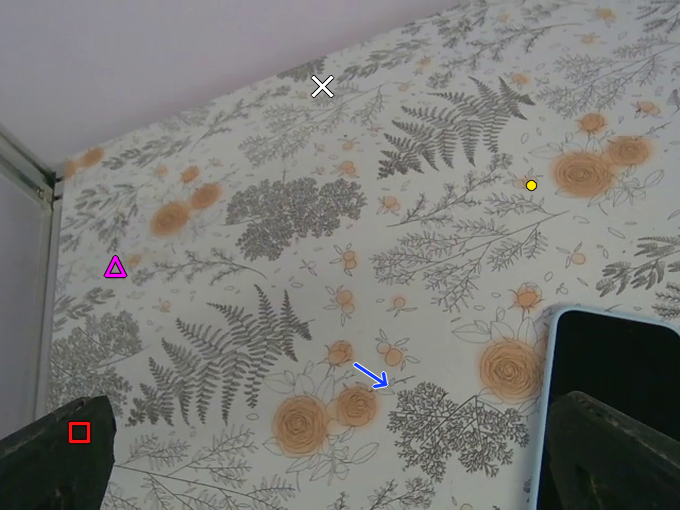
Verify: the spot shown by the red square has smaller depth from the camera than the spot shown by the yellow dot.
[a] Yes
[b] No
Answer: a
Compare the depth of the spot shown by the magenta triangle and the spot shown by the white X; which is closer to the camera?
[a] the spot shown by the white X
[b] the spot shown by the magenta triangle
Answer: b
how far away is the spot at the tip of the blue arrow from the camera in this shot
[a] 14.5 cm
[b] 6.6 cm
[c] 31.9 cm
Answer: c
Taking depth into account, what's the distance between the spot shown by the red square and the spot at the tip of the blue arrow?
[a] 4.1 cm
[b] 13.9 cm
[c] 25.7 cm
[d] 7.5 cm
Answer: c
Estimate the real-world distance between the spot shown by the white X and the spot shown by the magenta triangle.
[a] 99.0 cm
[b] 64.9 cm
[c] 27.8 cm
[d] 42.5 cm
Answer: c
